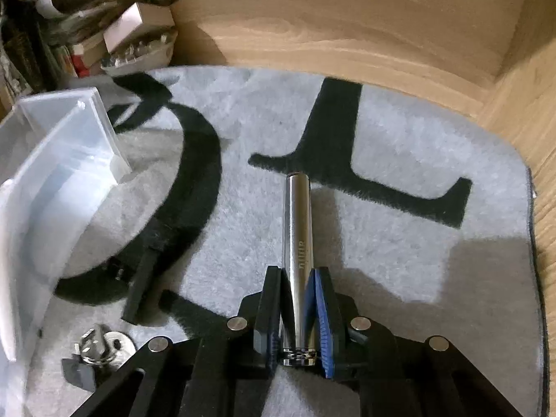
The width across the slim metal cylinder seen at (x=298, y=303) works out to 1.3 centimetres.
